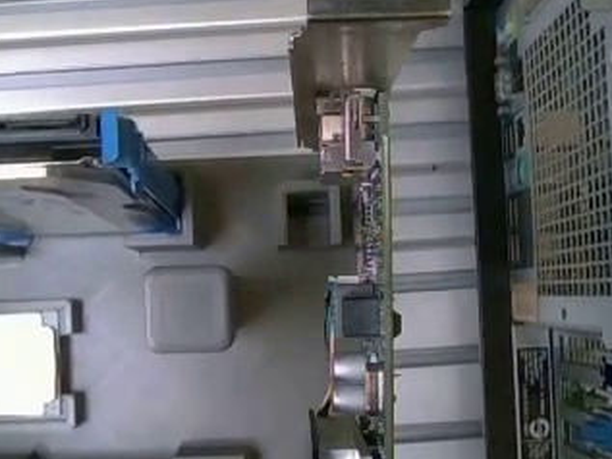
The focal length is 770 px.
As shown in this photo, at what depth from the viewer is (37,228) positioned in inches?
14.20

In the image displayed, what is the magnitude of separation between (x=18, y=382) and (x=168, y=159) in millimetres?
135

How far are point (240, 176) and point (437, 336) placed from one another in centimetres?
13.2

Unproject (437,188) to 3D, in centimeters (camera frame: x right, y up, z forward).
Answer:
(6.9, 2.1, 40.4)

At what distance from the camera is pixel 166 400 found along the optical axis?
1.260ft

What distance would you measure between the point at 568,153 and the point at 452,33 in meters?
0.137

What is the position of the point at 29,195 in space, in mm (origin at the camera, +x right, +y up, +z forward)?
(-101, 12, 280)

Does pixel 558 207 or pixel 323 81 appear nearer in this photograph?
pixel 323 81

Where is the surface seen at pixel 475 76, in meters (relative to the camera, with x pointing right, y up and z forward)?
(0.084, 0.076, 0.387)

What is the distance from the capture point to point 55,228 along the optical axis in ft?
1.188

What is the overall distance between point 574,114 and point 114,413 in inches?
10.16

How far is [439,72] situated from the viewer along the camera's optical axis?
40.9 centimetres

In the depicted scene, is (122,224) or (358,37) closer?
(358,37)

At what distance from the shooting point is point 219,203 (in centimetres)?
39.4

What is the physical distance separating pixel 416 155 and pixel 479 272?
2.79 inches

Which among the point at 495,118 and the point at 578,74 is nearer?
the point at 578,74

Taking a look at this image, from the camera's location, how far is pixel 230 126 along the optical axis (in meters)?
0.406

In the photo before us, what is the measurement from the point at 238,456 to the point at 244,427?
2.6cm

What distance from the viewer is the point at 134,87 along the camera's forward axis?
0.407 metres

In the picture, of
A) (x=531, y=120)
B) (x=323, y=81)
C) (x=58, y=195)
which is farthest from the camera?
(x=531, y=120)

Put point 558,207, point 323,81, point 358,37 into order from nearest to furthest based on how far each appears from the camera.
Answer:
point 358,37
point 323,81
point 558,207

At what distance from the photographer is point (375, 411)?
15.7cm

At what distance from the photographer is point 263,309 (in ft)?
1.277
